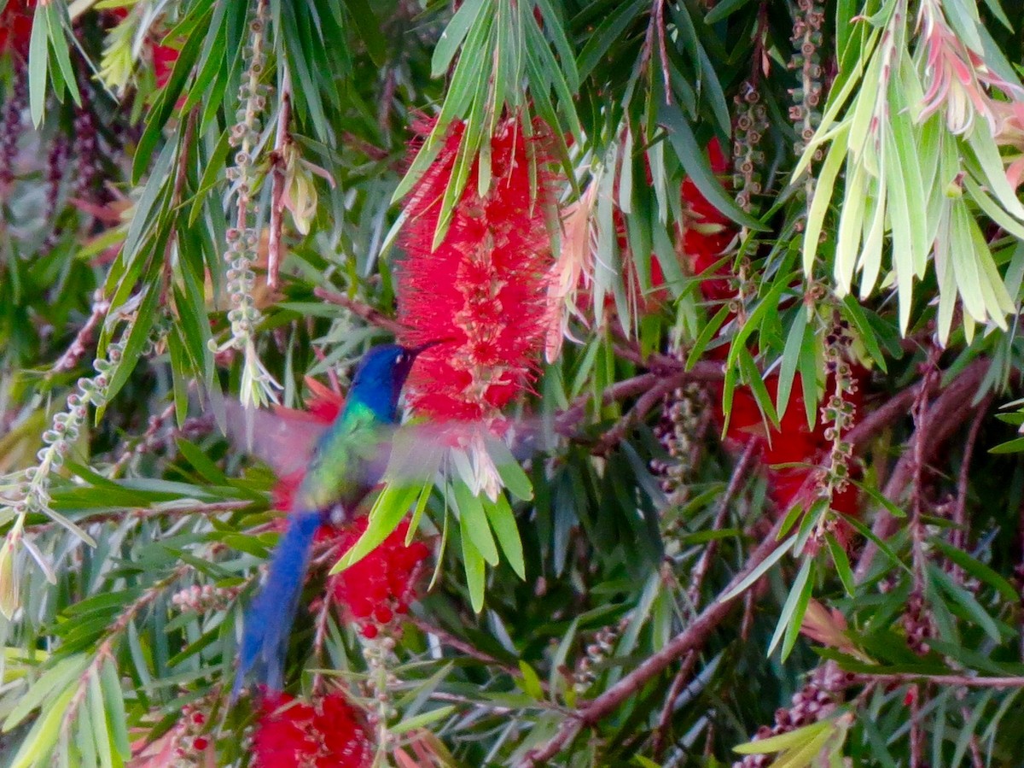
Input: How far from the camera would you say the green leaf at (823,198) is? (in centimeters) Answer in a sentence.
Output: In camera coordinates, the green leaf at (823,198) has a depth of 71.2 cm.
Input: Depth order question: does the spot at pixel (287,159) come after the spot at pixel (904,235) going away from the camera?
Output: yes
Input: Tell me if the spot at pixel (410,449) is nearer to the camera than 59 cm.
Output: no
